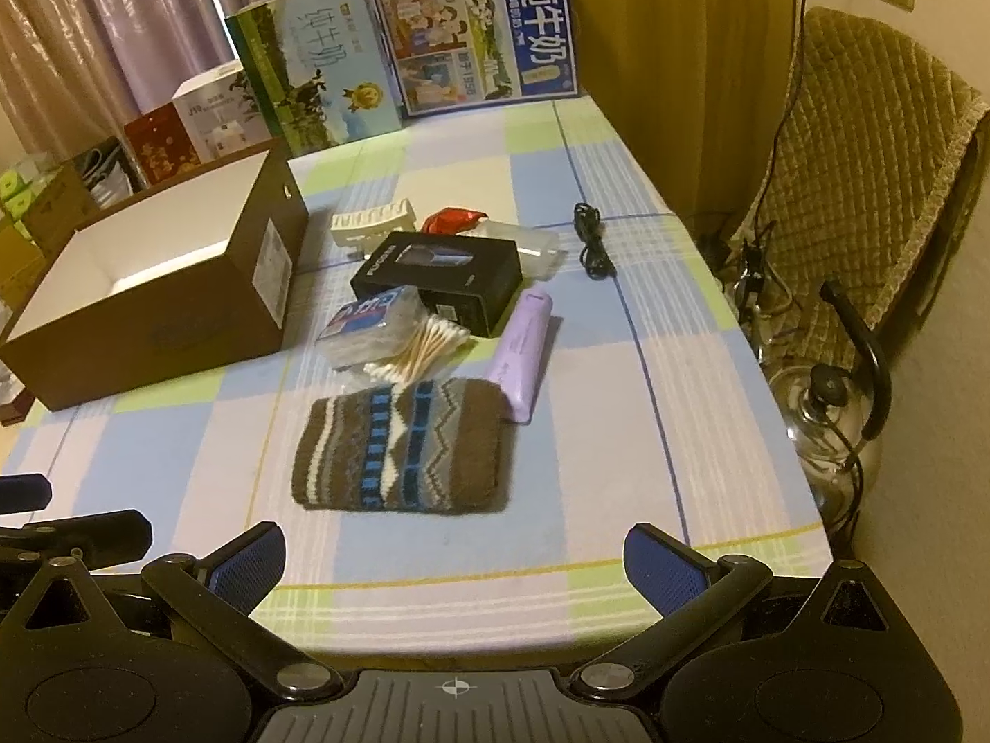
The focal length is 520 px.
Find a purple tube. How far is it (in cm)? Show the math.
Pixel: (516, 365)
Edges: (495, 349), (540, 357)
Apparent size = √((540 − 495)² + (357 − 349)²) = 46 px
Real size ≈ 3.4 cm
Depth = focal length × real size ÷ apparent size = 520 × 3.4 ÷ 46 = 38.4 cm
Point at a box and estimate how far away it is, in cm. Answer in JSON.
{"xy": [173, 284], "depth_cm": 38.0}
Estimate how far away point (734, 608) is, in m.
0.069
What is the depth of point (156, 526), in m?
0.373
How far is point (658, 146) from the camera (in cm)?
86.2
